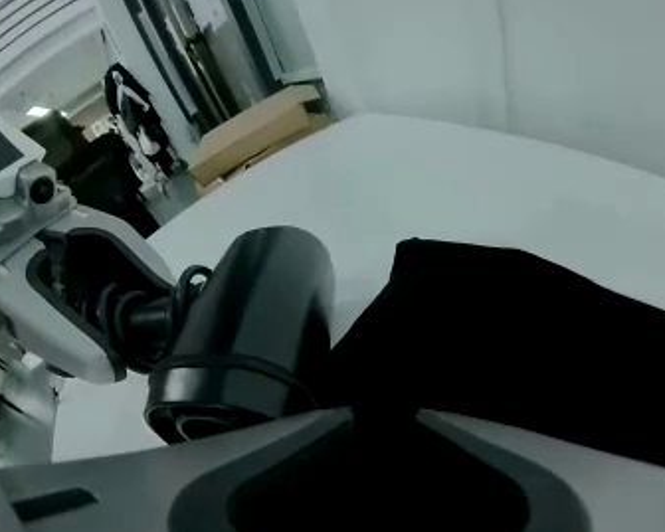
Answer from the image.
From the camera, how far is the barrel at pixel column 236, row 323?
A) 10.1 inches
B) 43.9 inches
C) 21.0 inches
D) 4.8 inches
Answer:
D
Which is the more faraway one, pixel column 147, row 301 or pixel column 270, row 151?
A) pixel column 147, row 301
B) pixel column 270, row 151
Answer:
B
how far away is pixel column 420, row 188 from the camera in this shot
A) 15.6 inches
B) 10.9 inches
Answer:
B
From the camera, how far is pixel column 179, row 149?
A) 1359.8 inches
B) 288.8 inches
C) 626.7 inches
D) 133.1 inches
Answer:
D
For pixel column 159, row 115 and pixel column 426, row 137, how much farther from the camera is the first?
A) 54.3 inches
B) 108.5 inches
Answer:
B
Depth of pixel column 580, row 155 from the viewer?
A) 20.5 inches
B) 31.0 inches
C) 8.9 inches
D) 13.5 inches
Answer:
C
